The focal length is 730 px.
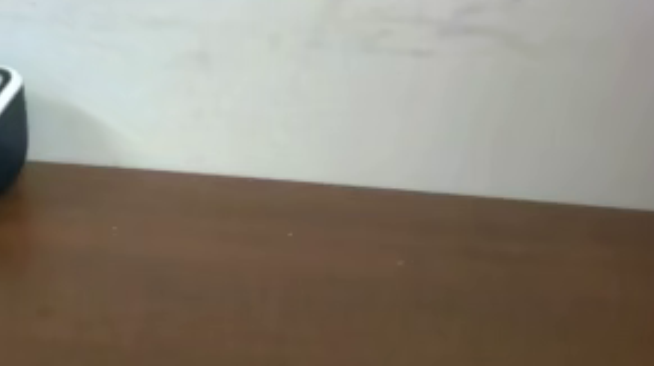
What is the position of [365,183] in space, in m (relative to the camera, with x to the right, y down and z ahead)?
(0.029, 0.001, 0.645)

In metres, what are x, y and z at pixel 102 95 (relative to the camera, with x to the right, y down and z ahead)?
(-0.190, -0.075, 0.604)

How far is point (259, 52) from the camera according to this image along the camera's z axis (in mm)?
598

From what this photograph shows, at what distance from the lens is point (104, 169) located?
0.62 metres

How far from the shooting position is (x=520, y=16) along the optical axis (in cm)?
59.9

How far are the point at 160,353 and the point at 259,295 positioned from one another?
0.09 metres

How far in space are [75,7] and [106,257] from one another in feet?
0.72

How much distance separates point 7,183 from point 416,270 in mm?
324

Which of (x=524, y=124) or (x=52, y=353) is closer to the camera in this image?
(x=52, y=353)

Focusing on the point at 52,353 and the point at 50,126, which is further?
the point at 50,126

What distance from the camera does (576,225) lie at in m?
0.62

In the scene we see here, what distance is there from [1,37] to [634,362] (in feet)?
1.69

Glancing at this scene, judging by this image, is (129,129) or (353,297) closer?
(353,297)

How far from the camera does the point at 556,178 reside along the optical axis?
2.134 feet

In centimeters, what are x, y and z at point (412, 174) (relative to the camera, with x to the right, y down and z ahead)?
(6.8, -0.6, 64.4)

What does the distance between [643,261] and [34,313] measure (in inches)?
16.83

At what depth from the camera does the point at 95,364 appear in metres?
0.37

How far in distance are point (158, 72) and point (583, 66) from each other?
328 millimetres

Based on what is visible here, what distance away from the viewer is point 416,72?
61.2cm

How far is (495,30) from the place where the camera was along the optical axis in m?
0.60

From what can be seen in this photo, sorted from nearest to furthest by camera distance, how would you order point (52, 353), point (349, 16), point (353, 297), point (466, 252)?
point (52, 353) → point (353, 297) → point (466, 252) → point (349, 16)

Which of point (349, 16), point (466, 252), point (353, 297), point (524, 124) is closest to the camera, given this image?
point (353, 297)

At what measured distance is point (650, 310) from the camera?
50.8 centimetres
